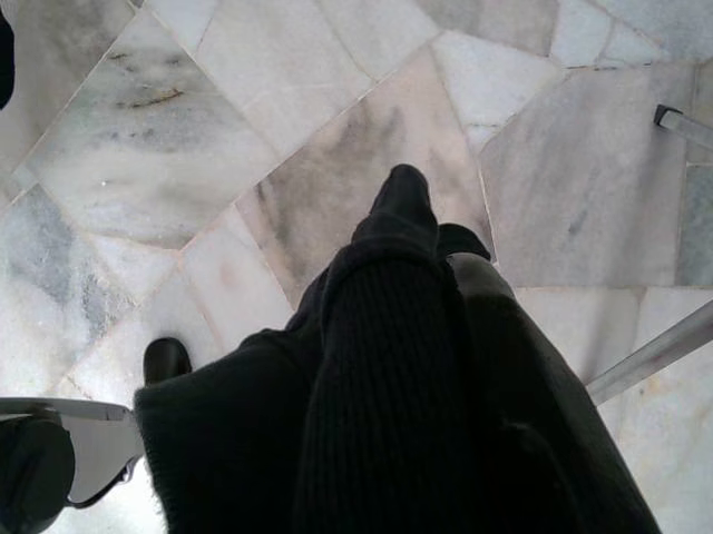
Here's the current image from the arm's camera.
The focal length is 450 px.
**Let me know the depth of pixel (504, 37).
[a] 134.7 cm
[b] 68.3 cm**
b

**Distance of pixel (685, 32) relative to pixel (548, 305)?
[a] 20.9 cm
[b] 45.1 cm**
b

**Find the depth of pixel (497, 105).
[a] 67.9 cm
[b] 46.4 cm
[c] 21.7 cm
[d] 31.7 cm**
a

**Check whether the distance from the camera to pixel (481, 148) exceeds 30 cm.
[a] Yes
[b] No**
a

